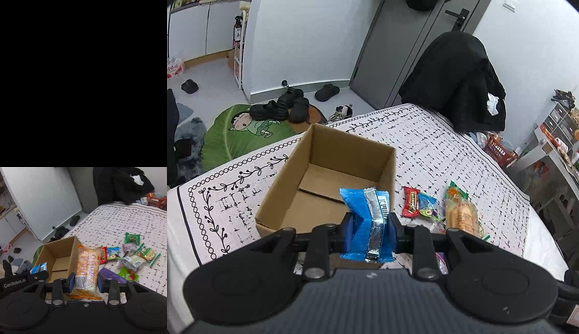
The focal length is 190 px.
Query: Which is the closer of the two, the cardboard box near (327, 179) or the blue snack packet near (368, 213)? Reply in plain English.
Result: The blue snack packet, by the look of it.
Query: What distance separates the spot at pixel (346, 169) from the camera in meters? Reply in plain English.
Result: About 0.368 metres from the camera.
Query: What's the depth of the spot at pixel (426, 104) in this frame in meters? Reply in plain English.
Result: That's 0.677 metres.
Query: What's the distance from my viewpoint to the spot at pixel (297, 127) in meters? Reply in plain English.
Result: That's 1.076 metres.
Query: What's the straight distance from the blue snack packet near (368, 213) over to the spot at pixel (297, 127) in meters? Reply in plain English.
Result: Somewhere around 1.077 metres.
